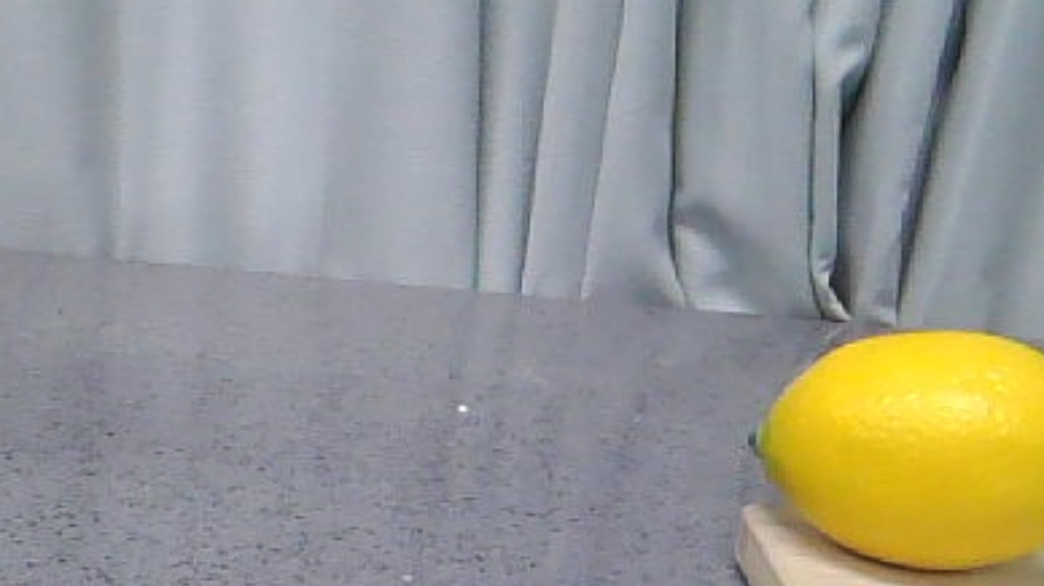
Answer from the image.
What gripper opening do I need for the lemon, in centimetres? Return JSON.
=> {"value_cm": 7.2}
How far away from the viewer does the lemon sit, in centimetres? Return JSON.
=> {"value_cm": 33.9}
